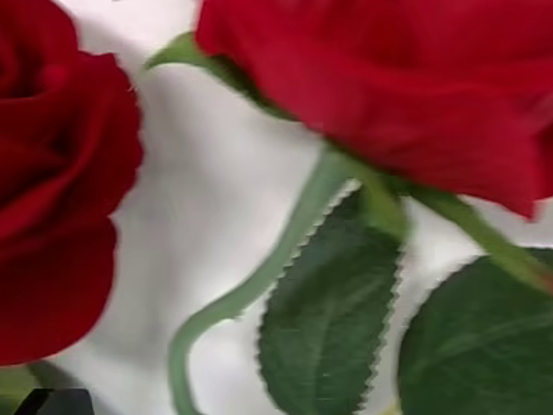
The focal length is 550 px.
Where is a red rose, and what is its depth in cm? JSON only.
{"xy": [61, 138], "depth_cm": 11.4}
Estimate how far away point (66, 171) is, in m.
0.108
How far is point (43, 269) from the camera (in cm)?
13.1
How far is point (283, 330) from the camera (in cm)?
12.6
